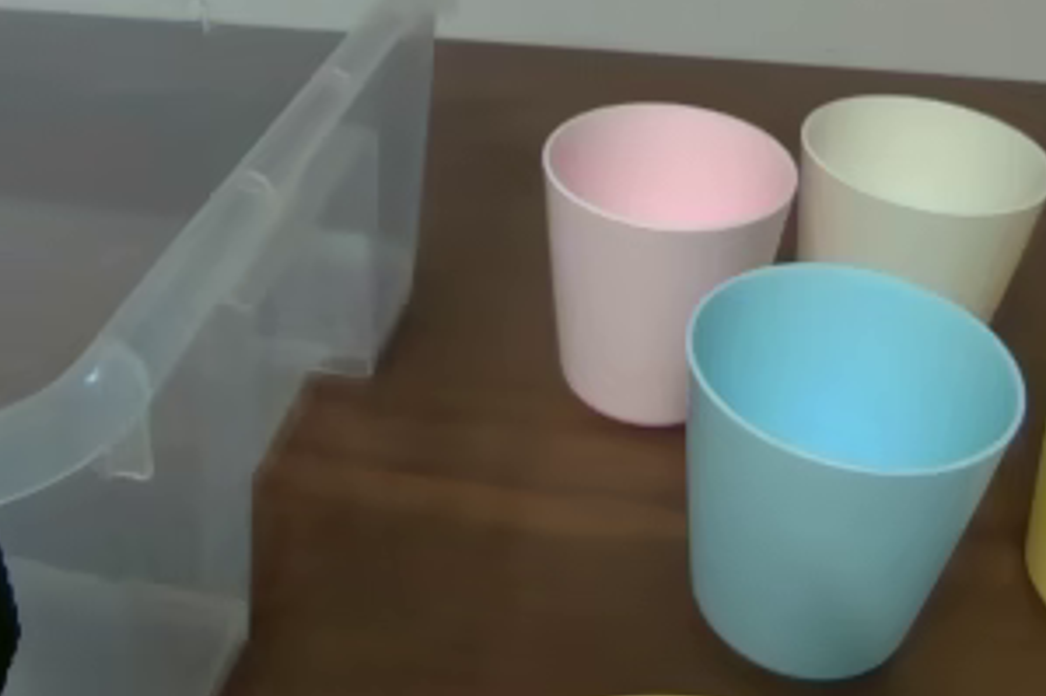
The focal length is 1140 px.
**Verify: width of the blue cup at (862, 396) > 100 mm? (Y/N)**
N

